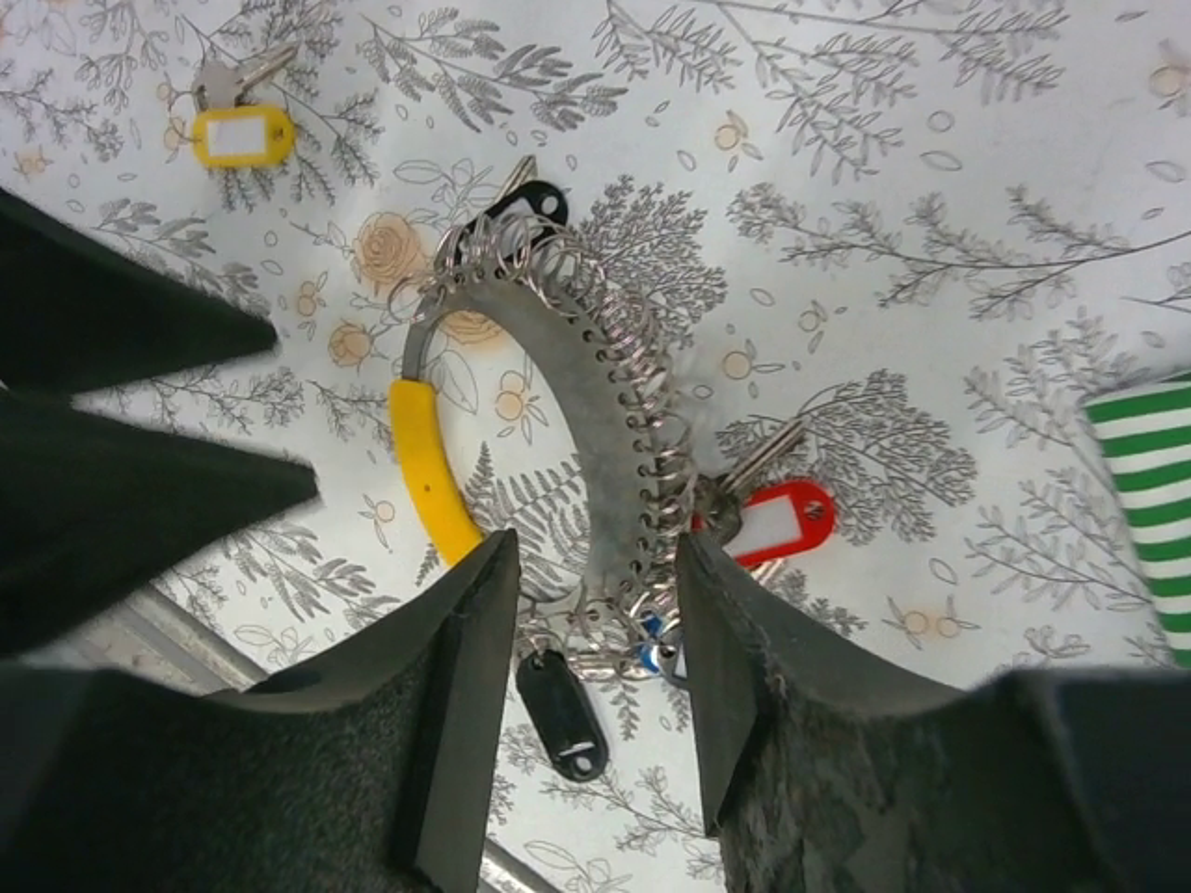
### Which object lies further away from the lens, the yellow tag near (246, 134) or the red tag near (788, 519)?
The yellow tag

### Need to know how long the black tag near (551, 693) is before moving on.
0.048 metres

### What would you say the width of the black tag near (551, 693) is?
0.021 metres

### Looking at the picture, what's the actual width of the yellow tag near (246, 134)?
0.023 metres

